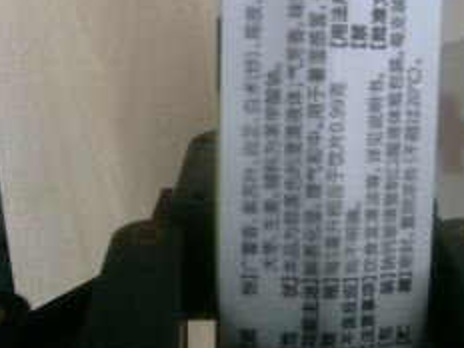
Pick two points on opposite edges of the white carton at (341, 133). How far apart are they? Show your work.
Actual size ≈ 3.4 cm
Endpoints: (219, 132), (437, 135)
Size in pixels = √((437 − 219)² + (135 − 132)²) = 218 px
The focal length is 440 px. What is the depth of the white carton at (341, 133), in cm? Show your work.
Distance from the camera = focal length × actual size ÷ size in pixels = 440 × 3.4 ÷ 218 = 6.9 cm
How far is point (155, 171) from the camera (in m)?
0.220
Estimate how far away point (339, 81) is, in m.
0.065
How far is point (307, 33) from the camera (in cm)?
6.4
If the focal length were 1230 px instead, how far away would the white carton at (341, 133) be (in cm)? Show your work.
Distance from the camera = focal length × actual size ÷ size in pixels = 1230 × 3.4 ÷ 218 = 19.2 cm
